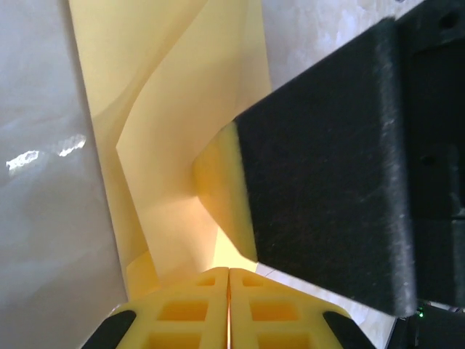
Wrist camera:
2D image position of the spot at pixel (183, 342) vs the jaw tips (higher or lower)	Lower
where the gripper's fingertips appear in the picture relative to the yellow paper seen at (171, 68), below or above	Below
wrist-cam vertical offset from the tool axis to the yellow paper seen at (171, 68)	Up by 6.2 centimetres
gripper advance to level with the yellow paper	4.1 centimetres
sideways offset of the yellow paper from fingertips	Left by 2.1 centimetres
